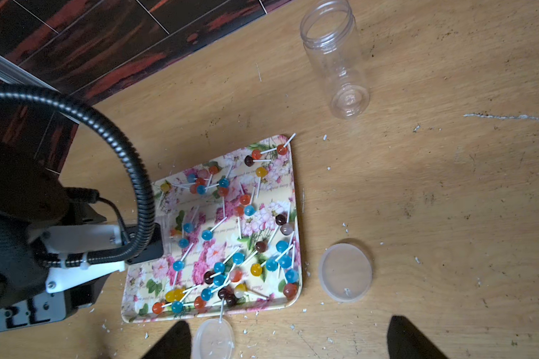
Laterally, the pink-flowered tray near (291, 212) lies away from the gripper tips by 0.6 cm to the right.
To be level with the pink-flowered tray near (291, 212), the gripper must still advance 20.0 cm.
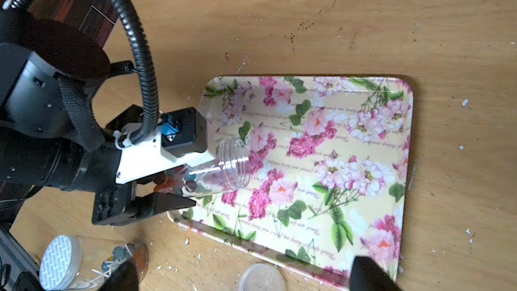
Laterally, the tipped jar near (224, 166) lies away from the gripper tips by 1.5 cm to the left.
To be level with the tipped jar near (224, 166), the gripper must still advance 16.1 cm.
